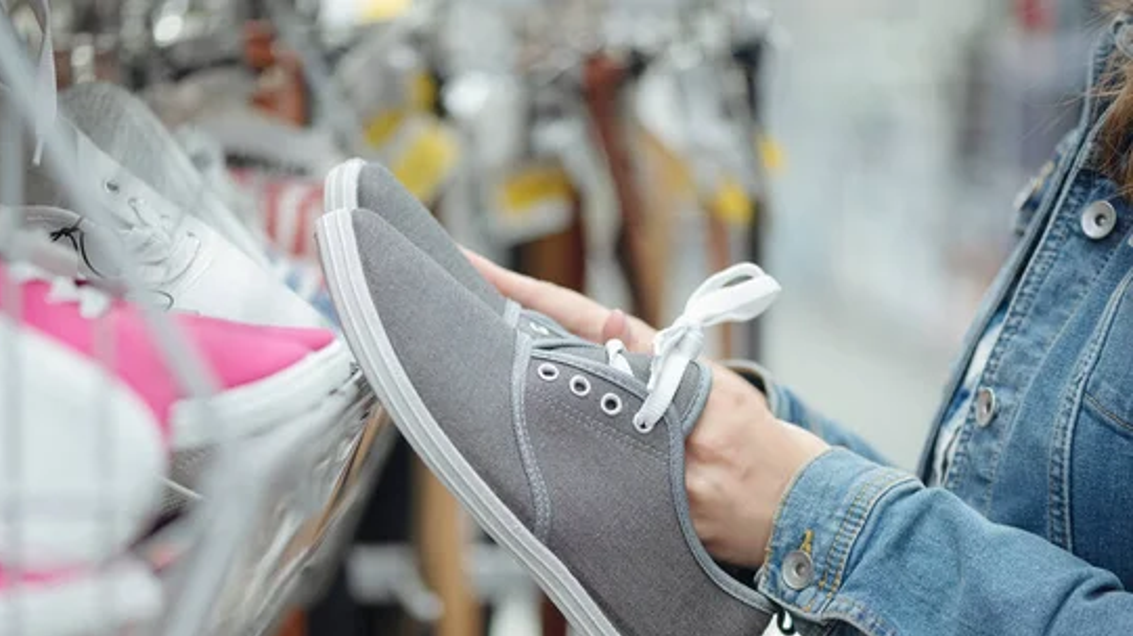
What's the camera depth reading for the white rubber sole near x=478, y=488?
~85.0 cm
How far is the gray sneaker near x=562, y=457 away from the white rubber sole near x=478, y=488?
~4.2 cm
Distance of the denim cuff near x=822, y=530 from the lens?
~85.0 cm
